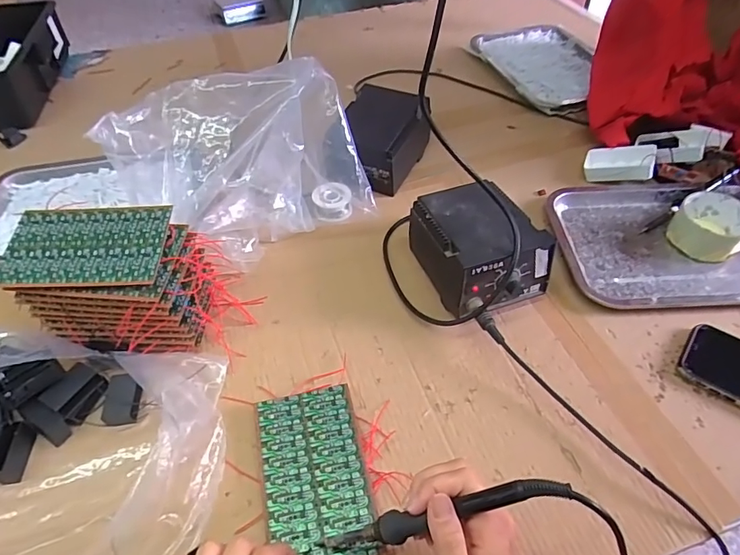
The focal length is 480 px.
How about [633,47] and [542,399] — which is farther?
[633,47]

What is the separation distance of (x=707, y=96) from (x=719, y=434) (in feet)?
1.798

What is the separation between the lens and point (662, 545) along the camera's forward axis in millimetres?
402

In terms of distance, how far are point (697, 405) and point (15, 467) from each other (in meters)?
0.652

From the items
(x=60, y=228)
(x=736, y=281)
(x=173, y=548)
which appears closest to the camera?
(x=173, y=548)

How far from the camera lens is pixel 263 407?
1.570 feet

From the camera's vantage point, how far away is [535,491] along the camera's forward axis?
299 mm

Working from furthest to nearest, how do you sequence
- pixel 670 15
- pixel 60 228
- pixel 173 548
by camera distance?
pixel 670 15 → pixel 60 228 → pixel 173 548

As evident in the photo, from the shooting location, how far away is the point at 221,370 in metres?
0.515

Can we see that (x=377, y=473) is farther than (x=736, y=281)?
No

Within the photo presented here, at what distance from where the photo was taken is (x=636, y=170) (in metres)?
0.698

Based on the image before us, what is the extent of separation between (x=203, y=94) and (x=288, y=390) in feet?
1.218

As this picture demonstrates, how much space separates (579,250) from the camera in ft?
2.050

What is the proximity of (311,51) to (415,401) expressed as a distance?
3.263 feet

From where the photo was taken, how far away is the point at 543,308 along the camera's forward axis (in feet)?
1.854

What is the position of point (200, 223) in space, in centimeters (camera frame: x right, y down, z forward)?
(-20.5, -6.5, 58.5)

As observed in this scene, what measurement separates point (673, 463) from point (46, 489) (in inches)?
22.62

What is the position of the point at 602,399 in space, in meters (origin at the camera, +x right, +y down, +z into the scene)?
(0.235, 0.124, 0.490)

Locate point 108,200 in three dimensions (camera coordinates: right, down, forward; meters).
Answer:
(-0.385, -0.114, 0.715)

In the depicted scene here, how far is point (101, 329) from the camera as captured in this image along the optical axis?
512mm

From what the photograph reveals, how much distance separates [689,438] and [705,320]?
157 millimetres

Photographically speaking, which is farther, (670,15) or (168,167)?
(670,15)

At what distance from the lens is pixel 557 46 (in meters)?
0.990
